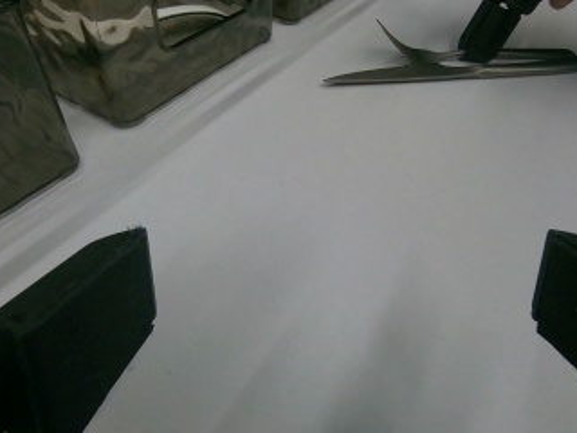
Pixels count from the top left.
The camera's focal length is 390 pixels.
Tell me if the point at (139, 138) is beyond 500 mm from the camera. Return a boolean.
false

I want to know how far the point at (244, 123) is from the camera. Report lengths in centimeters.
Depth: 22.8 cm.

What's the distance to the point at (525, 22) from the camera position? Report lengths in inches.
I'd estimate 14.2 in.

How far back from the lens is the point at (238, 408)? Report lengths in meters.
0.128 m.

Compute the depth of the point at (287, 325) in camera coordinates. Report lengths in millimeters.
Roughly 148 mm from the viewpoint.

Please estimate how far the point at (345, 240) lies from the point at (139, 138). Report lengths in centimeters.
The distance is about 12.5 cm.

